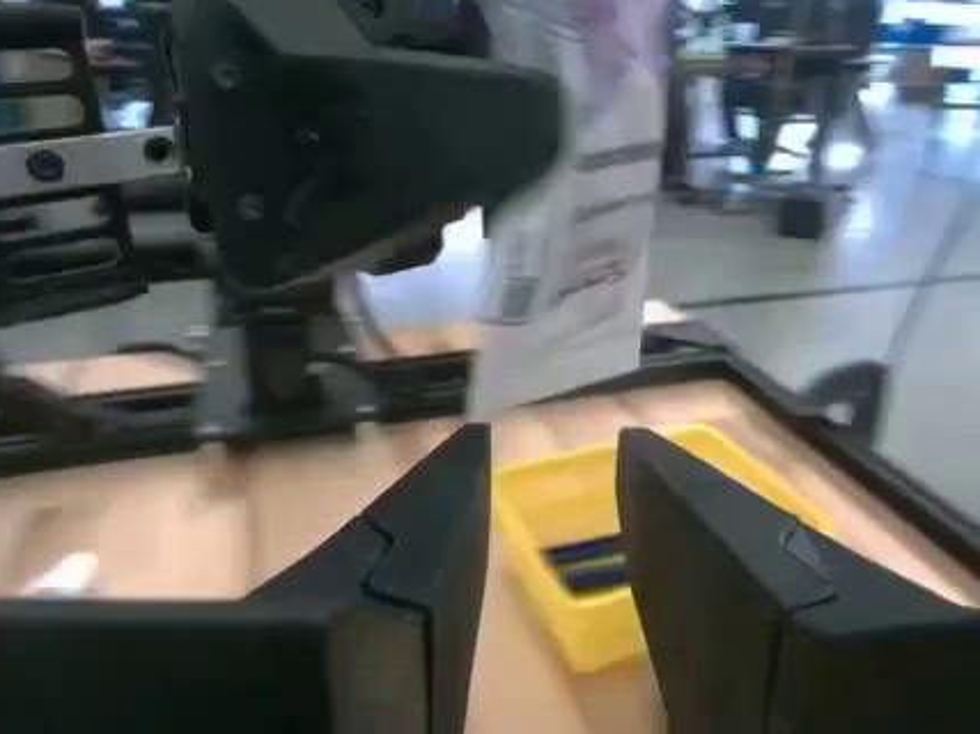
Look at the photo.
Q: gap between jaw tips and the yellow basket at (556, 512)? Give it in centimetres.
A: 33.7
